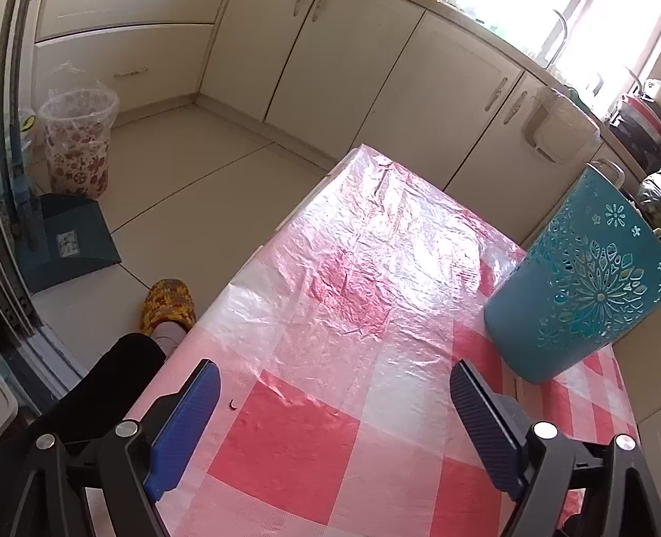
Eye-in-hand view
If I drew a straight line from the holder at [581, 292] to the blue dustpan at [70, 245], how long would it be?
A. 163.8 cm B. 86.3 cm
Answer: B
I need to know if the yellow slipper at [166, 303] is closer than 100 cm to the camera.
A. Yes B. No
Answer: A
How far back from the lens is the blue dustpan at [70, 245]?
A. 26.7 cm B. 6.2 cm C. 12.8 cm D. 55.7 cm
Answer: D
depth check: the floral waste bin at [80, 146] beyond the spot at pixel [551, 229]?
A. Yes B. No
Answer: A
Checking: how far is the holder at [581, 292] from my camera right now?
A. 35.2 cm B. 24.5 cm C. 17.0 cm
Answer: C
